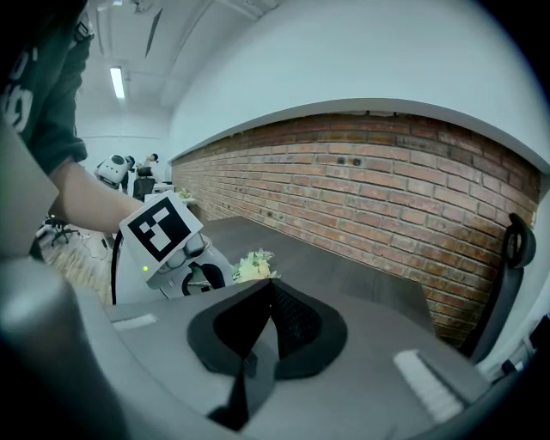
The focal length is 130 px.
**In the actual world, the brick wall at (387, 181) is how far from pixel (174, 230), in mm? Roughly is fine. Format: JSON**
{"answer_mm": 665}

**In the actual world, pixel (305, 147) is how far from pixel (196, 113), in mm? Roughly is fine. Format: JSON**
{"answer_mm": 1639}

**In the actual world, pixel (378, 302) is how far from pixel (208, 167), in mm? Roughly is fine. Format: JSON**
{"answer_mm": 1785}

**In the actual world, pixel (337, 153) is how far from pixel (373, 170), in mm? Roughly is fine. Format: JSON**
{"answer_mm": 180}

